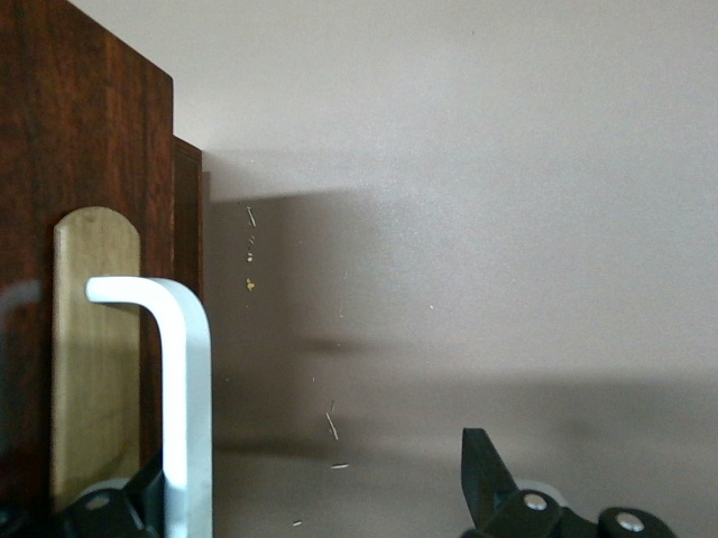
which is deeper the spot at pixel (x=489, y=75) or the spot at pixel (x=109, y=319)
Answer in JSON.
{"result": "spot at pixel (x=489, y=75)"}
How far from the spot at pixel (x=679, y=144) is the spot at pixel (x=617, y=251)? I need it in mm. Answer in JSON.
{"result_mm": 63}
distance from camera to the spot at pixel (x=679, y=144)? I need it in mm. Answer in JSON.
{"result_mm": 224}
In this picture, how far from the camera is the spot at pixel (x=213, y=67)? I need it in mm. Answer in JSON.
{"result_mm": 297}
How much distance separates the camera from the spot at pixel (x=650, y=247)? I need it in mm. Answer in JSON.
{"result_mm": 227}
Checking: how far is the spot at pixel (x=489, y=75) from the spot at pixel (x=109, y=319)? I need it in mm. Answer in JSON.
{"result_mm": 231}
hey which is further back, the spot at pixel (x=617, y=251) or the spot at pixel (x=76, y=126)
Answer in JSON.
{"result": "spot at pixel (x=617, y=251)"}
